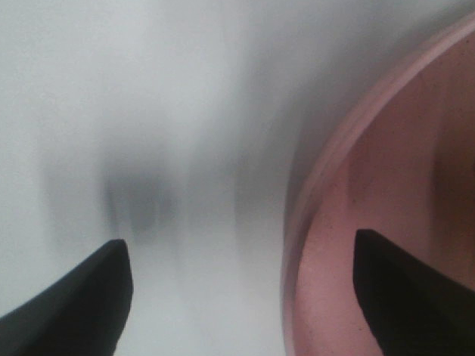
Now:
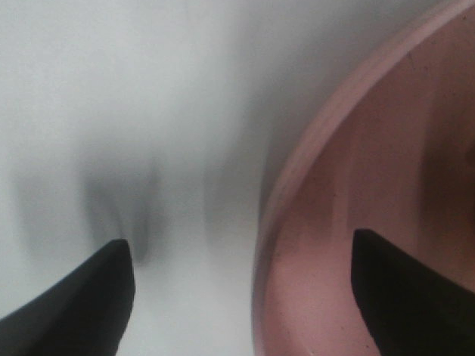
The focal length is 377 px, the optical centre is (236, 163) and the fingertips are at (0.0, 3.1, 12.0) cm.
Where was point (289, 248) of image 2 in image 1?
[315, 247]
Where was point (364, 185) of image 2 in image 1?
[381, 190]
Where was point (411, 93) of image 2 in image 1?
[423, 108]
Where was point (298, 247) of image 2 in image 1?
[321, 248]
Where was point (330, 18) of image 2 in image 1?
[349, 43]
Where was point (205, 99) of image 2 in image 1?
[235, 109]
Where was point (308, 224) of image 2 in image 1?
[332, 226]
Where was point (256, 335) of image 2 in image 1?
[287, 337]
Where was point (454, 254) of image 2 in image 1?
[464, 254]
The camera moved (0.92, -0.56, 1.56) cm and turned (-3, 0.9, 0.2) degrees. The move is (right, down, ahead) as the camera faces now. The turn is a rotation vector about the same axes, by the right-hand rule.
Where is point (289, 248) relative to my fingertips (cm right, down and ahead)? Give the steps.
In image 1: (315, 247)
Lens distortion: small
Without the rotation = (315, 247) rotated by (3, -0.9, -0.2) degrees = (308, 226)
Shift in y = 226 - 248 = -22 px
Pixels from centre = 226 - 163 = 63 px
Depth = (focal length × move down - pixels from centre × move ahead) / shift = (377 × (-0.56) - 63 × 1.56) / (-22) = (-211.12 - 98.28) / (-22) = -309.4 / (-22) = 14.1 cm
Right of the camera = (x - centre x) × depth / focal length = (289 - 236) × 14.1 / 377 = 2.0 cm
Down from the camera = (y - centre y) × depth / focal length = (248 - 163) × 14.1 / 377 = 3.2 cm
Offset = (right, down, depth) - fingertips = (2.0, 3.2, 14.1) - (0.0, 3.1, 12.0) = (2.0, 0.1, 2.1) cm
Between the fingers? no
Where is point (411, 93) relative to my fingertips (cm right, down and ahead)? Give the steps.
In image 1: (423, 108)
Lens distortion: small
Without the rotation = (423, 108) rotated by (3, -0.9, -0.2) degrees = (417, 88)
Shift in x = 417 - 411 = 6 px, too small to triangulate
Depth by eye ≈ 12.7 cm
Right of the camera = (x - centre x) × depth / focal length = (411 - 236) × 12.7 / 377 = 5.9 cm
Down from the camera = (y - centre y) × depth / focal length = (93 - 163) × 12.7 / 377 = -2.4 cm
Offset = (right, down, depth) - fingertips = (5.9, -2.4, 12.7) - (0.0, 3.1, 12.0) = (5.9, -5.5, 0.7) cm
Between the fingers? no
